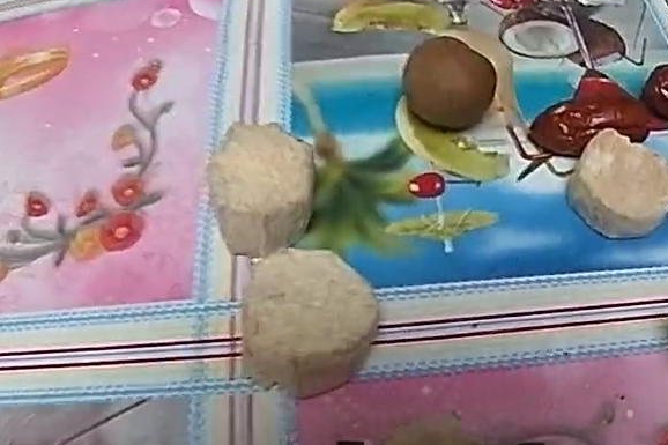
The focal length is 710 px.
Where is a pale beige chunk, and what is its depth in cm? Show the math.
Position in the image: (259, 175)
Edge pixels: (208, 189), (312, 189)
Size in pixels = 312 - 208 = 104 px
Actual size ≈ 2.4 cm
Depth = focal length · actual size / size in pixels = 710 · 2.4 / 104 = 16.4 cm
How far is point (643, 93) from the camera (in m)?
0.198
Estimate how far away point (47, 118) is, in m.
0.187
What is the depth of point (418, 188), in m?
0.179
